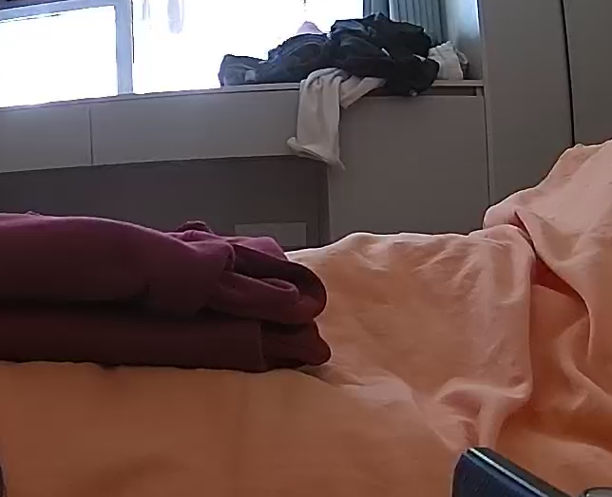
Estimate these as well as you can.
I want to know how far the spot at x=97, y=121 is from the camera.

194.6 cm

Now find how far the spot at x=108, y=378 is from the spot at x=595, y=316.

26.8 cm

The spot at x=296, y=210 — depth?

248.4 cm

